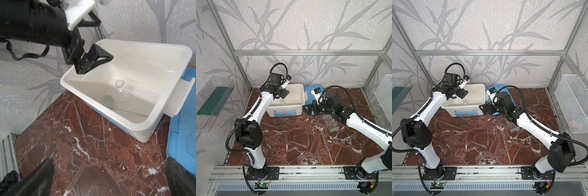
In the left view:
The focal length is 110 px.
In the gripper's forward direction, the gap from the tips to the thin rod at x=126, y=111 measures 0.29 m.
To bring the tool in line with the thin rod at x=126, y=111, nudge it right.
